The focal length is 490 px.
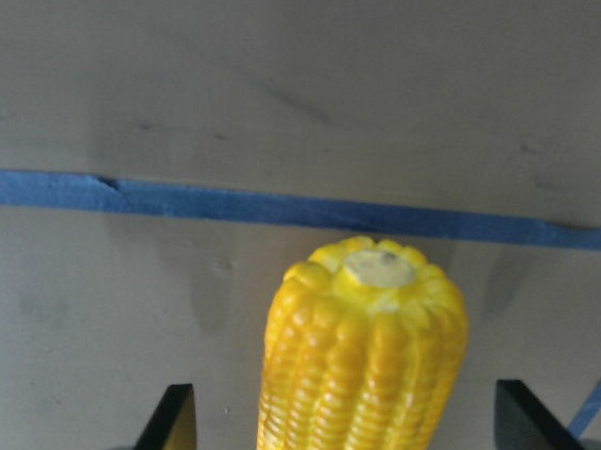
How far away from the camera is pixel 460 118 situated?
127mm

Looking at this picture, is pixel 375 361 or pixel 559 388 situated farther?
pixel 559 388

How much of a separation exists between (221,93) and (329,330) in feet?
0.201

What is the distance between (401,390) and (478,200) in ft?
0.201

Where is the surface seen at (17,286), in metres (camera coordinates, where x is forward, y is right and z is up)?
(0.141, -0.081, -0.017)

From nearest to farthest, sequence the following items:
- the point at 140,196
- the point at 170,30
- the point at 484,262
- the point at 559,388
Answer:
the point at 170,30, the point at 140,196, the point at 484,262, the point at 559,388

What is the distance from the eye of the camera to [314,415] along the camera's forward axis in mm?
120

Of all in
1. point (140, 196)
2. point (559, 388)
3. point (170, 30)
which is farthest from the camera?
point (559, 388)

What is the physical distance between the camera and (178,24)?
108 millimetres

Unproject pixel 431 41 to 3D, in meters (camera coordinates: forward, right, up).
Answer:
(0.116, 0.031, 0.044)

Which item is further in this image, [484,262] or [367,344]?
[484,262]

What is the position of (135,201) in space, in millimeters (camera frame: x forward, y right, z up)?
(130, -44, 6)

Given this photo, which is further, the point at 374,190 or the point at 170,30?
the point at 374,190

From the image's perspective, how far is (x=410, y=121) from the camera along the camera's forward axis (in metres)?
0.126

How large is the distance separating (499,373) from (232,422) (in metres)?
0.102

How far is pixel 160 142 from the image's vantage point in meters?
0.122

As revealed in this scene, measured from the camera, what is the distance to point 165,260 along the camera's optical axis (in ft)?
0.464

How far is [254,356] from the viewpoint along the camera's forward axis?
16.7 centimetres

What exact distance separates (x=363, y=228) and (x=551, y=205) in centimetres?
5.7

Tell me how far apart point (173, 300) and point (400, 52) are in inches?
3.77

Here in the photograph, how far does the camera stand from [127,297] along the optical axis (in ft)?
0.483

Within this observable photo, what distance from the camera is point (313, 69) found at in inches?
4.57
